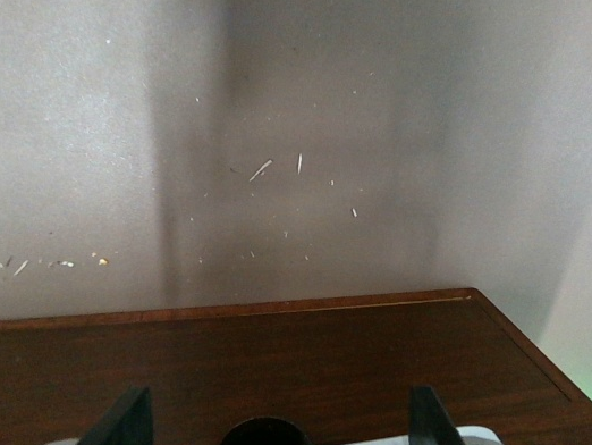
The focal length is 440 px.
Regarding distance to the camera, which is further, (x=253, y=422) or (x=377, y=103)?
(x=377, y=103)

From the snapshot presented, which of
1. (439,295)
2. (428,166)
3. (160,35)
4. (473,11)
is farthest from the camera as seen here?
(439,295)

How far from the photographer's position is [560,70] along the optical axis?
26.1 cm

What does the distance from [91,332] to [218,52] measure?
0.548ft

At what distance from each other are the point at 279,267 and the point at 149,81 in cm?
12.9

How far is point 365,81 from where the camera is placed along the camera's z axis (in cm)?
24.1

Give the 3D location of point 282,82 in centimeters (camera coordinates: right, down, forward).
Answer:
(-0.7, -7.3, 23.2)

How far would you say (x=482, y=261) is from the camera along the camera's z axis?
31.0 centimetres

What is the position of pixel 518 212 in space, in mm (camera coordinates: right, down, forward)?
(154, -7, 299)

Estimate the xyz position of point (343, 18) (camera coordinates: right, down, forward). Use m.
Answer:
(0.024, -0.103, 0.225)

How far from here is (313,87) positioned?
236 mm

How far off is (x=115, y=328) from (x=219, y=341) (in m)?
0.061

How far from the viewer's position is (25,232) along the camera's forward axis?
9.30 inches

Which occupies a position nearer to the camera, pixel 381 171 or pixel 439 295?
pixel 381 171

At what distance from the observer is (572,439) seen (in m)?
0.195

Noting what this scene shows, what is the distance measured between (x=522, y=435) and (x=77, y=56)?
0.271 meters

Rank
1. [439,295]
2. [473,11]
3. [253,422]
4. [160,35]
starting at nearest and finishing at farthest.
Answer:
[253,422] < [160,35] < [473,11] < [439,295]

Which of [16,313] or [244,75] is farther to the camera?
[16,313]

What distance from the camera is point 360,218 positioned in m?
0.275

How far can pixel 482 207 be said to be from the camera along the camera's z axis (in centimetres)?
29.0

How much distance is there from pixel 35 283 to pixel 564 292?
1.220 ft

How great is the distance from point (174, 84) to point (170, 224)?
76 mm

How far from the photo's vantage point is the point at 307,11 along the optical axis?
0.725 feet
